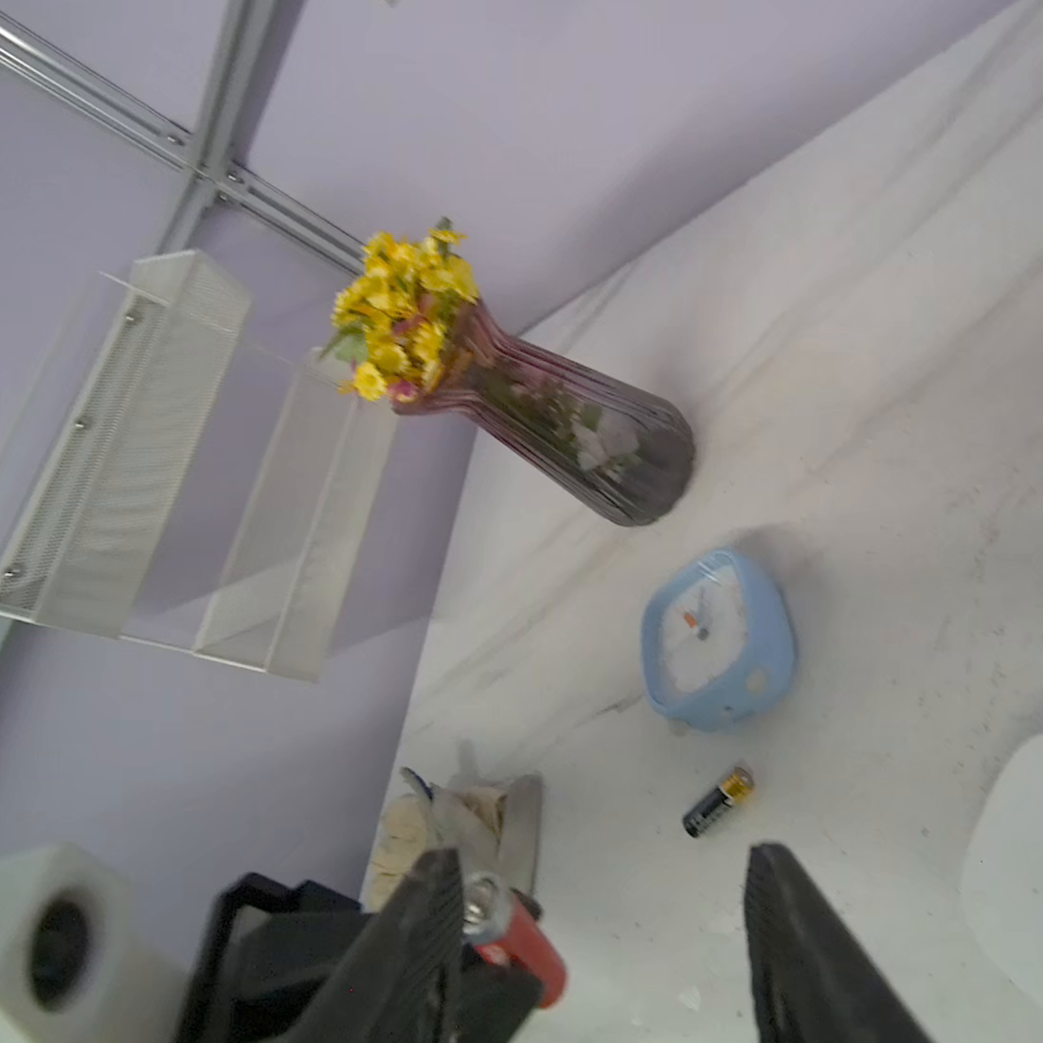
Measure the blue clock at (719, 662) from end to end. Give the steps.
True size ≈ 9.8 cm
Opposite edges: (690, 565), (737, 721)
Apparent size = √((737 - 690)² + (721 - 565)²) = 163 px
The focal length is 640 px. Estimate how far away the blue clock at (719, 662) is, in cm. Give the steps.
Depth = focal length × true size / apparent size = 640 × 9.8 / 163 = 38.5 cm
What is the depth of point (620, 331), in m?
0.662
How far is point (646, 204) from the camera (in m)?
0.654
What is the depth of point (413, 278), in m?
0.377
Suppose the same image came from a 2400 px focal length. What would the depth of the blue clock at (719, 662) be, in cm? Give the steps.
Depth = focal length × true size / apparent size = 2400 × 9.8 / 163 = 144.3 cm
